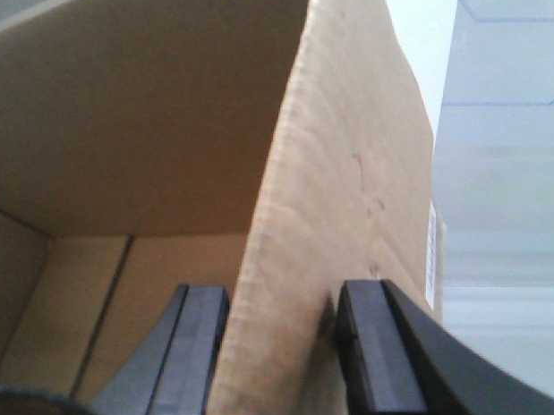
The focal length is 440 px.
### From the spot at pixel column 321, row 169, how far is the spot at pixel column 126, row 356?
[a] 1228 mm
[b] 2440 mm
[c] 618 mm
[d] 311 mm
d

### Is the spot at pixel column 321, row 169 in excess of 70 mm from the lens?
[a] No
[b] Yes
b

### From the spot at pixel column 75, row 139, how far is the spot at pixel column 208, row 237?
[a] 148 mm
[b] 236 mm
a

